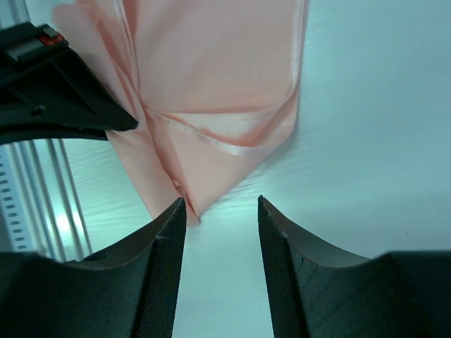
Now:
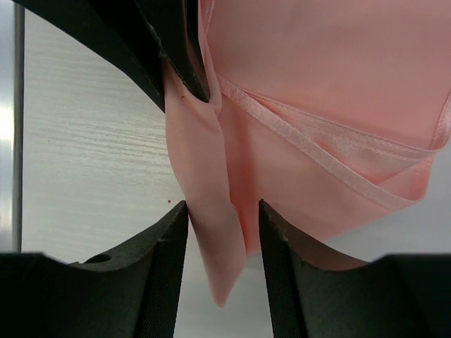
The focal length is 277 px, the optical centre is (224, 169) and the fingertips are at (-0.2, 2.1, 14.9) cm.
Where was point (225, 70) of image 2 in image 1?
[149, 105]
